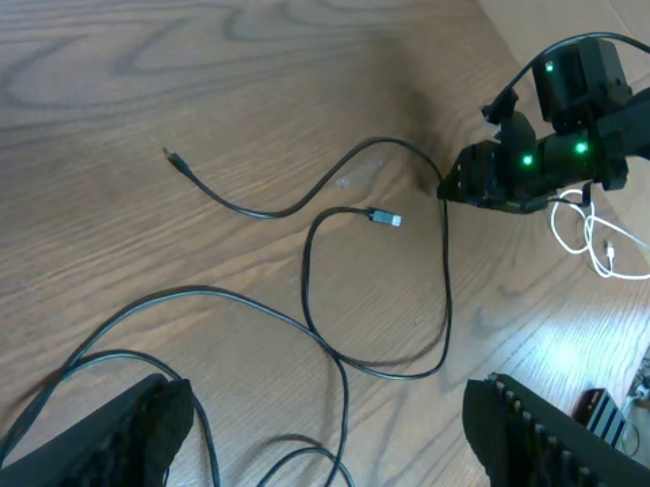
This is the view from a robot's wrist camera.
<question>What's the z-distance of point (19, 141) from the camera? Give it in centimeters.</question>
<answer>36.1</answer>
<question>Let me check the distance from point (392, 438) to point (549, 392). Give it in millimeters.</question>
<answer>264</answer>
